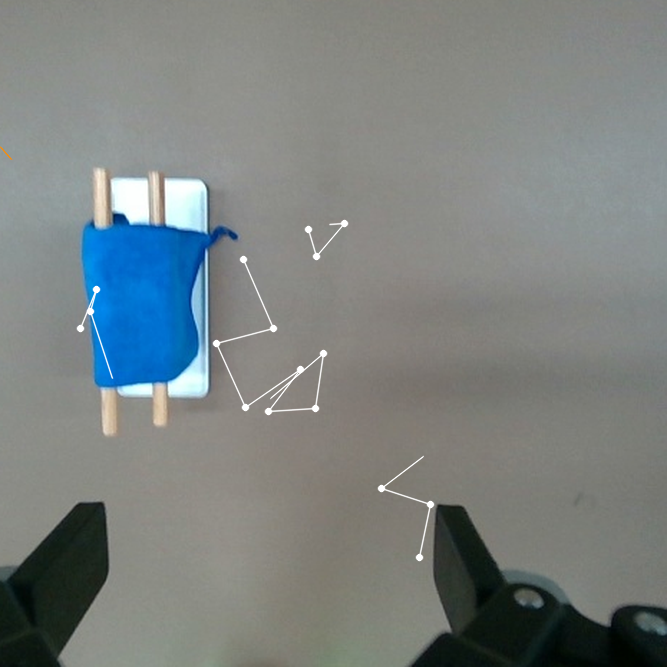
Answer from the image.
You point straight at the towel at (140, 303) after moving 14.1 centimetres left and 5.5 centimetres up.
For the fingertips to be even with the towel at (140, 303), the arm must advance 34.5 centimetres.
